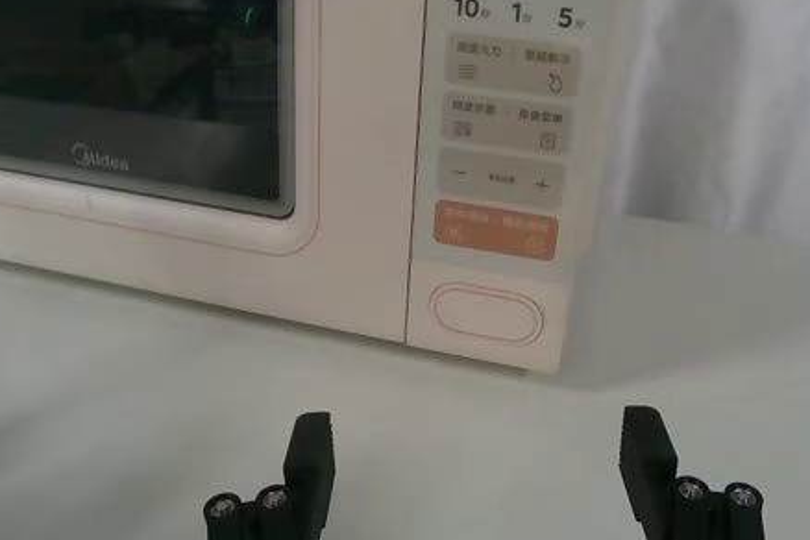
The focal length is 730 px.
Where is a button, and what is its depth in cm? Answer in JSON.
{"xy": [466, 309], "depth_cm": 36.7}
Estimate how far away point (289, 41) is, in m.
0.34
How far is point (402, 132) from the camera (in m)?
0.34
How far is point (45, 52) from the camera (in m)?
0.38
